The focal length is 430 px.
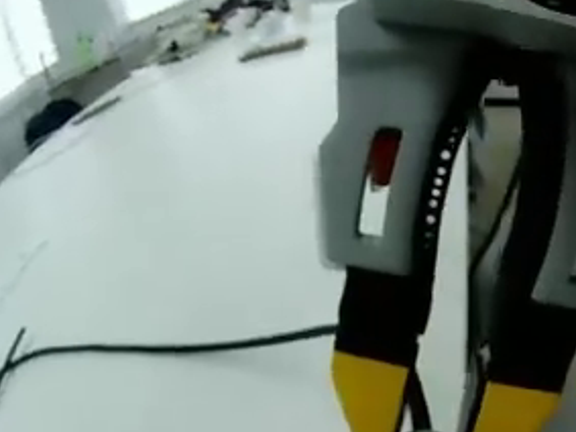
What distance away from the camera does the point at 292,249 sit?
0.36 meters

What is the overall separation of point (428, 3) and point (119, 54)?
2.69 metres

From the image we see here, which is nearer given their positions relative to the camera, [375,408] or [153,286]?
[375,408]

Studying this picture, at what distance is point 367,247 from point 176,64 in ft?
4.71

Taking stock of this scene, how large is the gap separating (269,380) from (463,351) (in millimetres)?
123

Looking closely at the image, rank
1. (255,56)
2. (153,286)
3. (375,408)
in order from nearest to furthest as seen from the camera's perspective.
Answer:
(375,408) → (153,286) → (255,56)

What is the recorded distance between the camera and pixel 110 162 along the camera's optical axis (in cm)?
72.3

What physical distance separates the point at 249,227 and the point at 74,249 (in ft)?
0.85

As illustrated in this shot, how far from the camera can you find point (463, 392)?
209mm

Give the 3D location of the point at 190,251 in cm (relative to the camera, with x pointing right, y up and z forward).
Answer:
(-9.4, -3.0, 40.5)

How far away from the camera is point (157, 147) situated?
68.4 cm

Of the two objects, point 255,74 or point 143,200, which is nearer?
point 143,200

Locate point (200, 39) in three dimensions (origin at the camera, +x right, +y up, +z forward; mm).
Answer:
(-332, 614, 1401)

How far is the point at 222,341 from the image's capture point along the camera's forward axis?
299 mm

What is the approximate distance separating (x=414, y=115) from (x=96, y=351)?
339mm

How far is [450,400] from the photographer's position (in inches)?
8.17

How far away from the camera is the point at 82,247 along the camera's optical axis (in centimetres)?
49.8

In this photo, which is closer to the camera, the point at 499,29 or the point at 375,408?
the point at 499,29

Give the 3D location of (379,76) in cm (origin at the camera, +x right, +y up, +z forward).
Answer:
(1.9, 3.2, 9.4)

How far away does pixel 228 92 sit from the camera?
0.82 m

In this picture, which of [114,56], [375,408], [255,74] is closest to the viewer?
[375,408]

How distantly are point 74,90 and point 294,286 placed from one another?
2754 millimetres

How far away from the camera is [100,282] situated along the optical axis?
419mm
